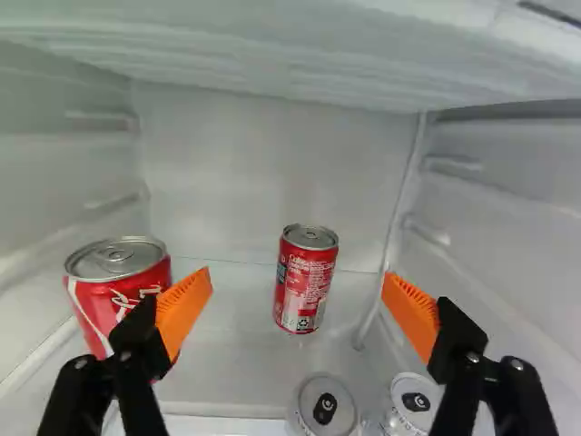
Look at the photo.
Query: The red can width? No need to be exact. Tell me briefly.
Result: I'd say 5 cm.
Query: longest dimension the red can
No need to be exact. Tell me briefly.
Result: About 11 cm.
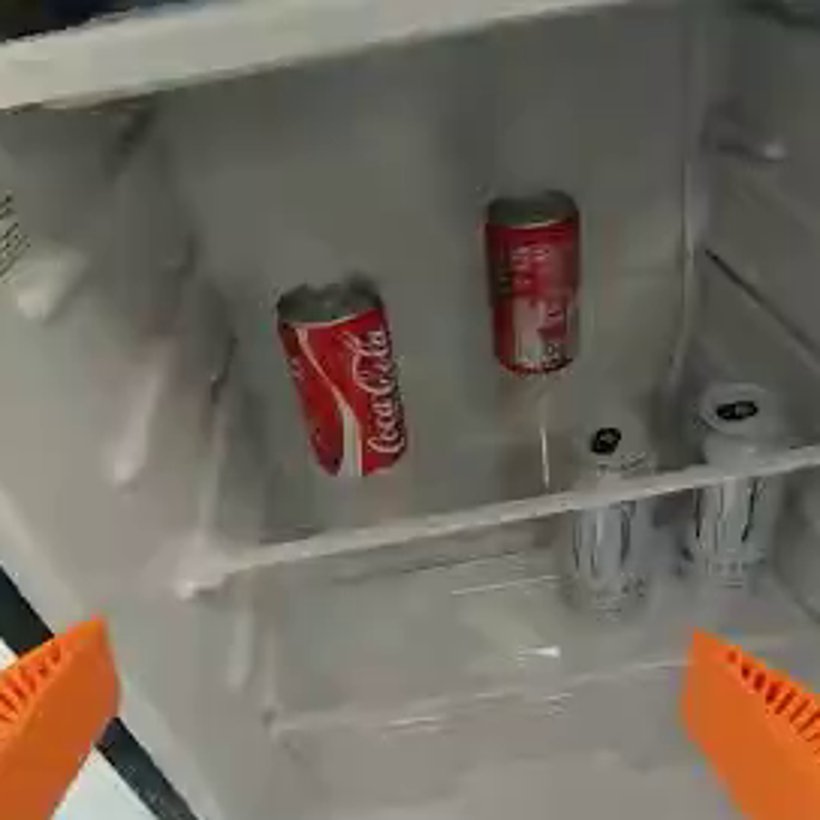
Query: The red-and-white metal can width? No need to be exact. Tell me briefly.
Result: I'd say 5 cm.
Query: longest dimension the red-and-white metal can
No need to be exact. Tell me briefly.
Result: About 11 cm.
